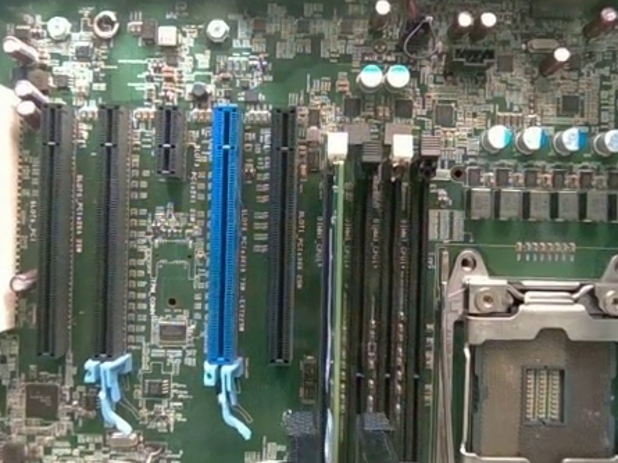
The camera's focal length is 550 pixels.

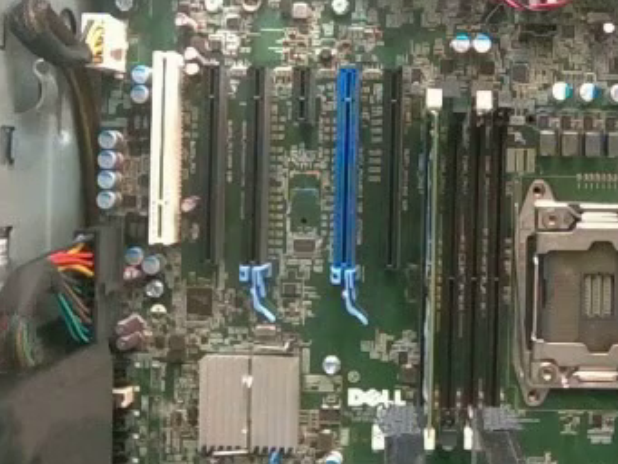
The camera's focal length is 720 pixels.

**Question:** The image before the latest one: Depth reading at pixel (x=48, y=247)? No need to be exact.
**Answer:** 19cm.

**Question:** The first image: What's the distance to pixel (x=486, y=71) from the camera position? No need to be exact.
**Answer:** 20cm.

